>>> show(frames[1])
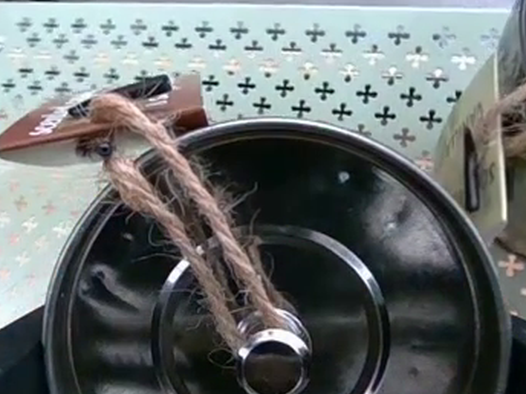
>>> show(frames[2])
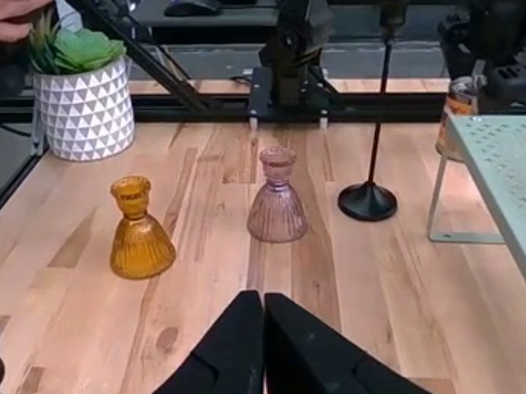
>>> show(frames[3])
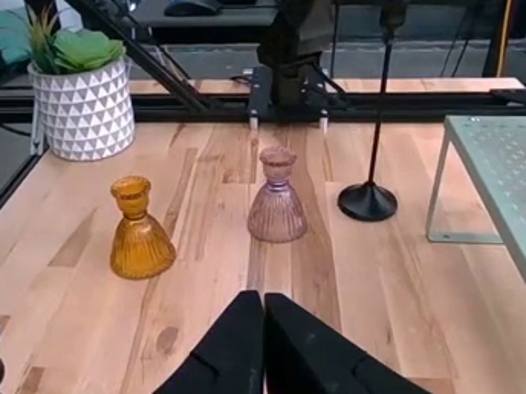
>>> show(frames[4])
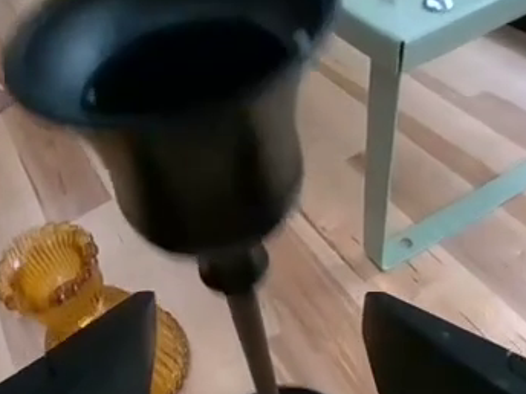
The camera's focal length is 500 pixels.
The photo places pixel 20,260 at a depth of 17.8 centimetres.
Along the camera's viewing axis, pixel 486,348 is 7.8 centimetres out.
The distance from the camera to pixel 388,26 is 16.8 centimetres.
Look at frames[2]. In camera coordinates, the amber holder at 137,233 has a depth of 49.9 centimetres.
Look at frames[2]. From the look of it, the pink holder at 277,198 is 55.2 centimetres from the camera.
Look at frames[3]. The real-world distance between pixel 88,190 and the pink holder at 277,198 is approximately 26.7 centimetres.
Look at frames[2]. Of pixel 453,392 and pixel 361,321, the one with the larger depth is pixel 361,321.
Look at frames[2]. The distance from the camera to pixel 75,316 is 45.7 centimetres.
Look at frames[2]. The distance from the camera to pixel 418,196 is 63.2 centimetres.
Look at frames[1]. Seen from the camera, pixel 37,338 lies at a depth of 7.7 centimetres.
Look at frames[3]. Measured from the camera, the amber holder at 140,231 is 50.0 centimetres away.
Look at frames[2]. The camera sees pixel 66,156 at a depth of 71.4 centimetres.
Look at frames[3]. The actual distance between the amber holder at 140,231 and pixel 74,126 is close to 26.8 centimetres.
